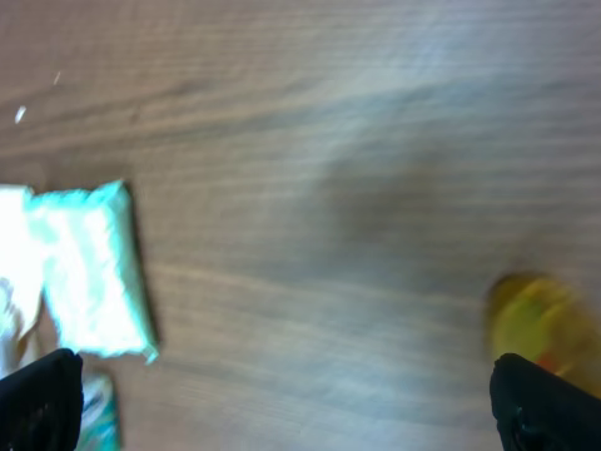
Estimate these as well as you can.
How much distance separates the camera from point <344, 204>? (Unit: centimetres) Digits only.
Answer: 23.8
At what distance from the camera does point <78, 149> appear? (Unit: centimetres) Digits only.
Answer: 27.8
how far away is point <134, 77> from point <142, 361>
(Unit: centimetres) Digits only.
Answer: 20.3
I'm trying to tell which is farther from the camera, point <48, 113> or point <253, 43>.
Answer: point <48, 113>
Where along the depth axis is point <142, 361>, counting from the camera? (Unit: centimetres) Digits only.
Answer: 30.3
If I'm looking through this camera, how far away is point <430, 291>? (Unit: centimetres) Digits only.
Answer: 23.6
